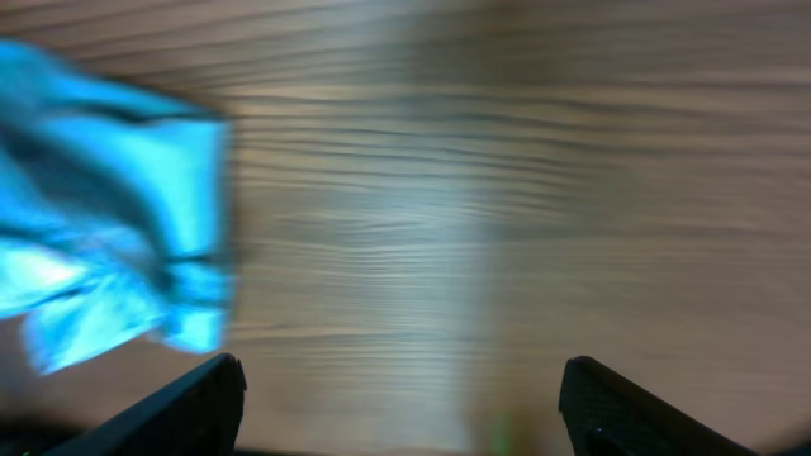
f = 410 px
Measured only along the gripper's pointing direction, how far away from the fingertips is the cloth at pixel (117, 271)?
It's 124 millimeters.

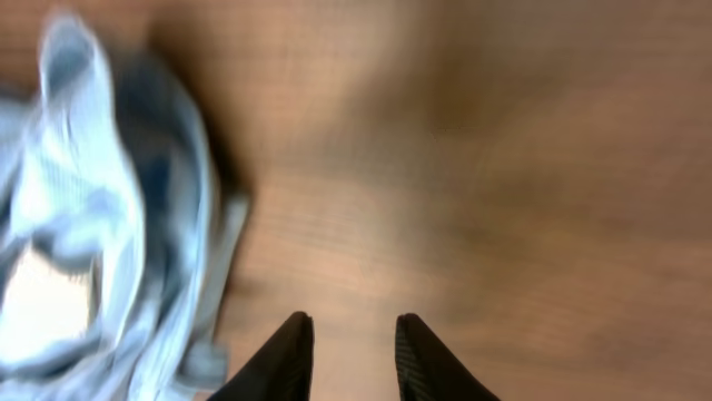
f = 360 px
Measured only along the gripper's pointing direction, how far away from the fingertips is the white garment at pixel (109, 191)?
It's 56 millimeters.

